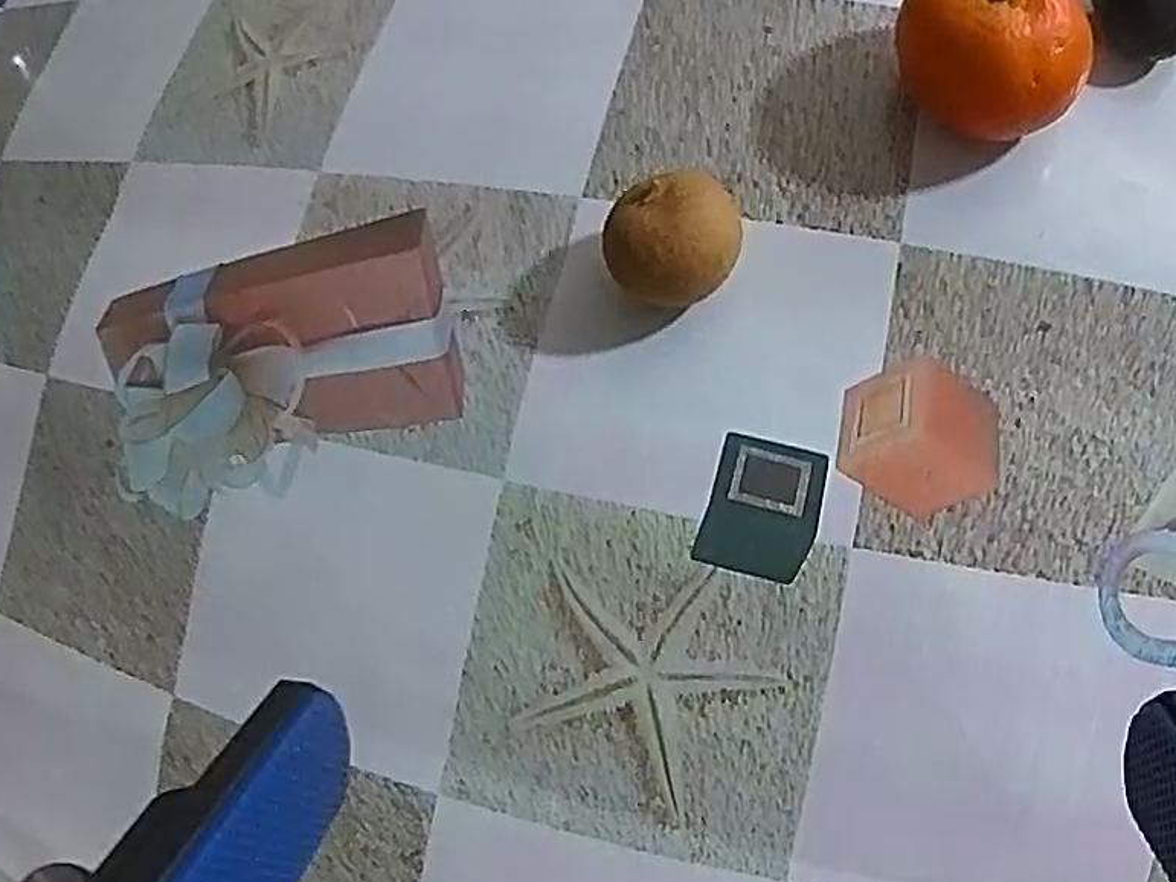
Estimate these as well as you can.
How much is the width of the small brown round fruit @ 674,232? 1.0 in
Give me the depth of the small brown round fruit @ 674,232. About 6.5 in.
